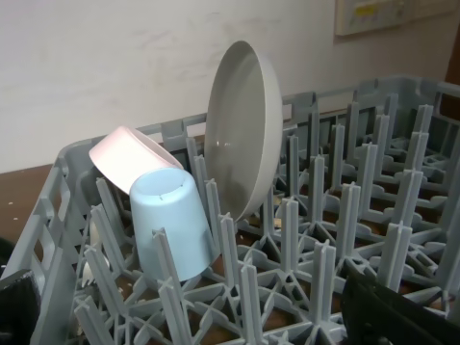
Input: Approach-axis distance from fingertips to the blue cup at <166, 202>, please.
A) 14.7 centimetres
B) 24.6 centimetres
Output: A)
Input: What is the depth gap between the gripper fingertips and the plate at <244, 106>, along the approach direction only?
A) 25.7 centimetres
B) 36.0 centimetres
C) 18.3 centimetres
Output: A)
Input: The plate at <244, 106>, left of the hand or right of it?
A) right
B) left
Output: A)
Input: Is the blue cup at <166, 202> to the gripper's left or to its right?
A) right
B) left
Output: B)
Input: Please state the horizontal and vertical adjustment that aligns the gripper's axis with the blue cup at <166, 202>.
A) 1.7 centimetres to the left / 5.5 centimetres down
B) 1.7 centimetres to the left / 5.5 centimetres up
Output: A)
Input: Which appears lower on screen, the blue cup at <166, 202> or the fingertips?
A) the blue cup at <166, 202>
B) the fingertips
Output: B)
